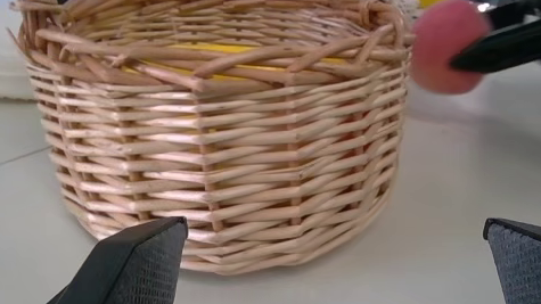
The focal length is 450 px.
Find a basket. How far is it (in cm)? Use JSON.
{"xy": [236, 107], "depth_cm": 17.1}
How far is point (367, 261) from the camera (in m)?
0.235
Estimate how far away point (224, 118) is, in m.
0.172
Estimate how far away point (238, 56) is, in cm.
16.3
